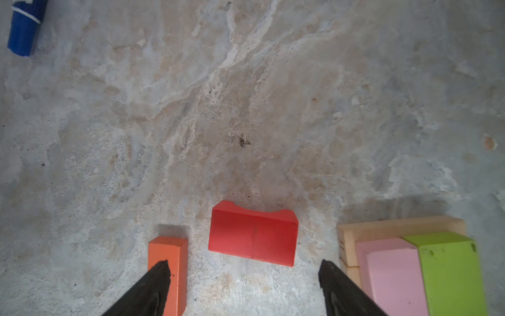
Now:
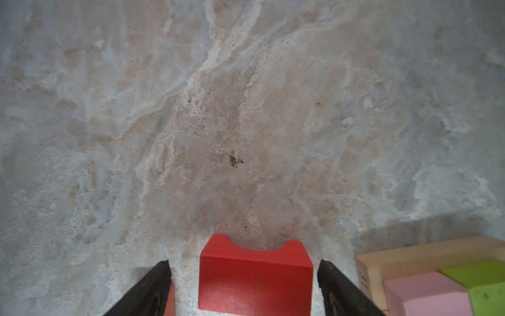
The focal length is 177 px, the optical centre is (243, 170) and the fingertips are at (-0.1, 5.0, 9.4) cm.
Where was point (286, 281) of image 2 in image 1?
[278, 233]
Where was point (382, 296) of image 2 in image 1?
[354, 254]
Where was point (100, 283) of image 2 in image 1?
[129, 235]
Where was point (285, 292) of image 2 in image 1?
[276, 242]
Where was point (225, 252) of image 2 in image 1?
[231, 208]
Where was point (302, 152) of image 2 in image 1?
[298, 138]
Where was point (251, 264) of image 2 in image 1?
[251, 219]
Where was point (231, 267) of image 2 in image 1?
[235, 221]
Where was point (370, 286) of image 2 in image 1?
[345, 246]
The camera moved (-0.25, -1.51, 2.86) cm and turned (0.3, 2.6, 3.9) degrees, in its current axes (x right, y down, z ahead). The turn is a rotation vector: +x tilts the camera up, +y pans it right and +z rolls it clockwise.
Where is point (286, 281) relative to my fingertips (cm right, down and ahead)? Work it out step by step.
In image 1: (278, 233)
Lens distortion: small
Without the rotation = (278, 233) rotated by (-0.3, -2.6, -3.9) degrees = (274, 231)
Parallax in y = 231 − 281 = -50 px
Pixels from centre = 231 − 170 = 61 px
Depth = (focal length × move down − pixels from centre × move ahead) ÷ parallax = (177 × (-1.51) − 61 × 2.86) ÷ (-50) = (-267.27 − 174.46) ÷ (-50) = -441.73 ÷ (-50) = 8.8 cm
Right of the camera ≈ 2.1 cm
Down from the camera ≈ 5.1 cm
From the fingertips = (right, down, depth) − fingertips = (2.1, 5.1, 8.8) − (-0.1, 5.0, 9.4) = (2.2, 0.1, -0.6) cm
Would the fingertips close on that exact spot? maybe
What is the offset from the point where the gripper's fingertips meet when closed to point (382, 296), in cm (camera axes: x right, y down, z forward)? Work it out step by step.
In image 1: (354, 254)
Lens distortion: small
Without the rotation = (354, 254) rotated by (-0.3, -2.6, -3.9) degrees = (349, 246)
Parallax in y = 246 − 296 = -50 px
Pixels from centre = 246 − 170 = 76 px
Depth = (focal length × move down − pixels from centre × move ahead) ÷ parallax = (177 × (-1.51) − 76 × 2.86) ÷ (-50) = (-267.27 − 217.36) ÷ (-50) = -484.63 ÷ (-50) = 9.7 cm
Right of the camera ≈ 7.6 cm
Down from the camera ≈ 6.5 cm
From the fingertips = (right, down, depth) − fingertips = (7.6, 6.5, 9.7) − (-0.1, 5.0, 9.4) = (7.7, 1.5, 0.3) cm
Would the fingertips close on that exact spot? no
